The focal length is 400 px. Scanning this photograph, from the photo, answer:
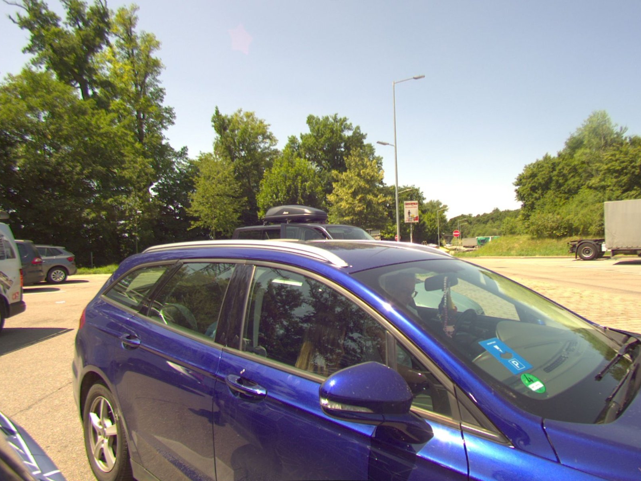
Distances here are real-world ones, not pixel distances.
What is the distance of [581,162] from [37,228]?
53.3 m

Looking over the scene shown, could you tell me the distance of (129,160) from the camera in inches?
1183

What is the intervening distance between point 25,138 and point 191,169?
17766 millimetres

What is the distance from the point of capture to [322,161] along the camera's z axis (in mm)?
70641

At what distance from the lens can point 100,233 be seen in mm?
31476

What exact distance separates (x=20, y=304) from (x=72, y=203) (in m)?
21.0

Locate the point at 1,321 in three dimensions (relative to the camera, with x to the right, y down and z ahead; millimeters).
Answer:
(-5287, 1305, 6860)

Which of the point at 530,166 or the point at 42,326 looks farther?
the point at 530,166

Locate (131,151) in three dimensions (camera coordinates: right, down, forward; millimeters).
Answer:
(-14205, -6545, 30728)

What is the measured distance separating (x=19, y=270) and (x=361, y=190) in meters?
18.8

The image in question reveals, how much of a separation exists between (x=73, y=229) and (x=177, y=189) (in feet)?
47.4

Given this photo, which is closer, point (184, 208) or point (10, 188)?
point (10, 188)

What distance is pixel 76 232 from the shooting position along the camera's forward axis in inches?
1065

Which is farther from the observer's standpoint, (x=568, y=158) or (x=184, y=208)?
(x=568, y=158)

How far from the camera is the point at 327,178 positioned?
67.8 m

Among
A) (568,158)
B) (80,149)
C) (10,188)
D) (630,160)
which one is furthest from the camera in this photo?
(568,158)

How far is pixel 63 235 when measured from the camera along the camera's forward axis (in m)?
28.3

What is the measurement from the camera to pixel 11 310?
7.07 m

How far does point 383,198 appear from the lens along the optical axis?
23.9 metres

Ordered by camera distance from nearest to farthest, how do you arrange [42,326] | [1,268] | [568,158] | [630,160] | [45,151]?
[1,268]
[42,326]
[45,151]
[630,160]
[568,158]

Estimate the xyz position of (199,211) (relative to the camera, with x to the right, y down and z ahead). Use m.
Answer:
(-9.24, -2.14, 31.10)

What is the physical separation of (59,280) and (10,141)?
48.3ft

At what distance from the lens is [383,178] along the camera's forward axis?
24.0m
